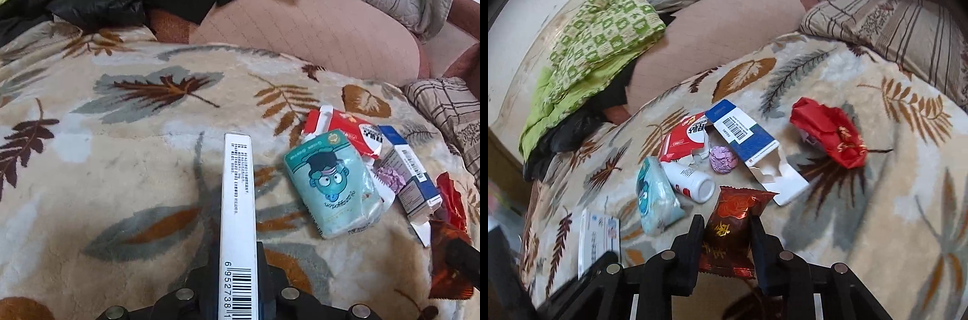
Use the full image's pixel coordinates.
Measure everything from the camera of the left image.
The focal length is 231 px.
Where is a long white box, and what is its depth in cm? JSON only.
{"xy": [237, 236], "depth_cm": 8.4}
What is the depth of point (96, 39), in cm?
27.2
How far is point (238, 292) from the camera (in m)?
0.07
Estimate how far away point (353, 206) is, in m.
0.14
